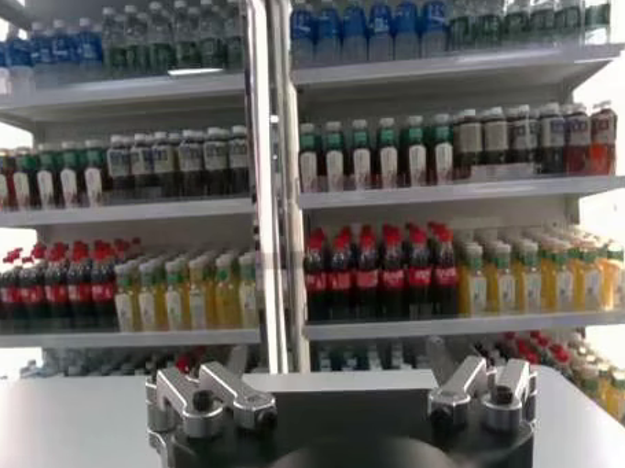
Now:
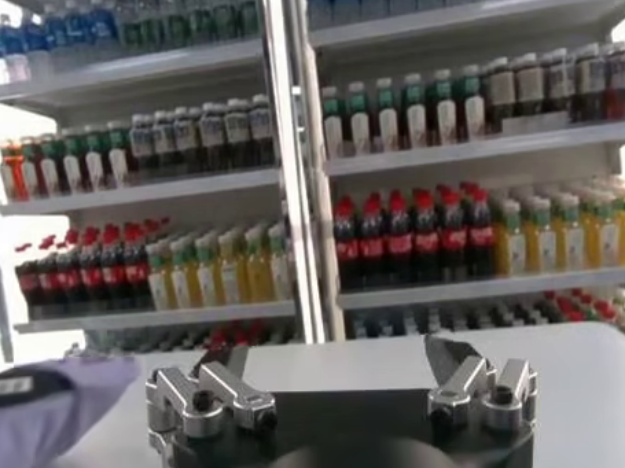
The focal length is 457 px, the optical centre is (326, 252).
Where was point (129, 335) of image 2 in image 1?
[90, 355]
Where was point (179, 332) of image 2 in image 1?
[141, 355]
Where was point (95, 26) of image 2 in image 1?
[81, 47]
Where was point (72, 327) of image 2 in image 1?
[30, 344]
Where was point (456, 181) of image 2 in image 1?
[424, 221]
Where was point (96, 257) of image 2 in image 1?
[62, 274]
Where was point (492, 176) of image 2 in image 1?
[458, 218]
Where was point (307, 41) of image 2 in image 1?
[288, 79]
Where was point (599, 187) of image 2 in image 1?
[557, 235]
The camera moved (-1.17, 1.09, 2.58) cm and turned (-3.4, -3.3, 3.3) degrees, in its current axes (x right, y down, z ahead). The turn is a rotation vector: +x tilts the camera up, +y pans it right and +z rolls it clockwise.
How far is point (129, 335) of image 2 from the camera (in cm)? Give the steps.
Match in image 1: (90, 355)
Lens distortion: small
Corrected for the turn = (90, 355) rotated by (3.4, 3.3, -3.3) degrees = (130, 337)
Shift in y = 337 − 335 = 2 px, too small to triangulate
Depth ≈ 151.9 cm
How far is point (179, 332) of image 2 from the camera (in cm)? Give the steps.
Match in image 1: (141, 355)
Lens distortion: small
Corrected for the turn = (141, 355) rotated by (3.4, 3.3, -3.3) degrees = (178, 334)
Shift in y = 334 − 332 = 2 px, too small to triangulate
Depth ≈ 154.1 cm
